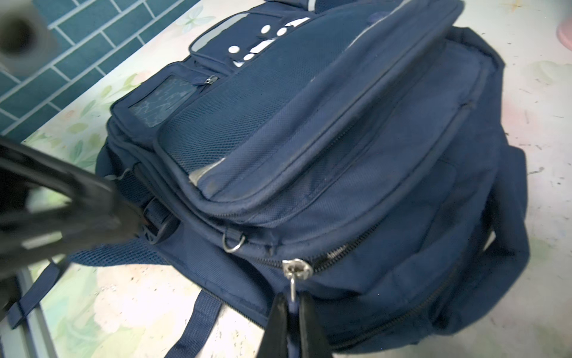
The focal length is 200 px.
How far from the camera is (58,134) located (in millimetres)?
390

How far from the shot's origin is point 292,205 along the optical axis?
0.106m

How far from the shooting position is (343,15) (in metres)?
0.197

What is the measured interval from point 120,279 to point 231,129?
0.221 m

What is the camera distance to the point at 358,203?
107 millimetres

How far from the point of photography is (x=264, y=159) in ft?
0.357

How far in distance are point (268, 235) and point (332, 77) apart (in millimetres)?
91

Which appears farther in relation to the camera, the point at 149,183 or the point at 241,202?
the point at 149,183

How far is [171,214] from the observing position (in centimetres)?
15.9

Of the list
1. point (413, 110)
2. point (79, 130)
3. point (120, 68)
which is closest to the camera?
point (413, 110)

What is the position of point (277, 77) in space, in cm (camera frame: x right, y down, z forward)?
(-1.1, -8.3, 16.4)

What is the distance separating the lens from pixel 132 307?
0.211m

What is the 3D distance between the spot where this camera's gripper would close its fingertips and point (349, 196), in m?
0.058

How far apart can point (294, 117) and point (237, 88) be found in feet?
0.278

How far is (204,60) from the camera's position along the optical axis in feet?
0.950

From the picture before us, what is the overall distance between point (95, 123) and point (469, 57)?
21.86 inches

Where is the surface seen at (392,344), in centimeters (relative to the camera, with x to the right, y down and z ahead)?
(7.2, 10.4, 14.2)

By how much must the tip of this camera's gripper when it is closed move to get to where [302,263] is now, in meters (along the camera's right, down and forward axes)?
(0.007, -0.013, 0.010)

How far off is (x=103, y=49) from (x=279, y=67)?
585mm

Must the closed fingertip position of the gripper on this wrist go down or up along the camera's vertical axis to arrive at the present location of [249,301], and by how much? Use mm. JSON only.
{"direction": "down", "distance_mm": 19}

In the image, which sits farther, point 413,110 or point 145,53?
point 145,53

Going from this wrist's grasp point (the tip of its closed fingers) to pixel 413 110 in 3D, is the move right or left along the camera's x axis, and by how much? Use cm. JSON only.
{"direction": "right", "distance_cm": 7.9}

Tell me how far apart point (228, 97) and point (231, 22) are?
244 mm

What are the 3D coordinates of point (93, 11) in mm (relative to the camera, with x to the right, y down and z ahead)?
(-439, -367, 449)

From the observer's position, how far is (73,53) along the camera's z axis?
0.452 metres

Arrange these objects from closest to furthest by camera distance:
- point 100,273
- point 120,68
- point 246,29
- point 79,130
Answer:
1. point 100,273
2. point 246,29
3. point 79,130
4. point 120,68

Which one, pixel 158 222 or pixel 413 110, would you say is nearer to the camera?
pixel 413 110
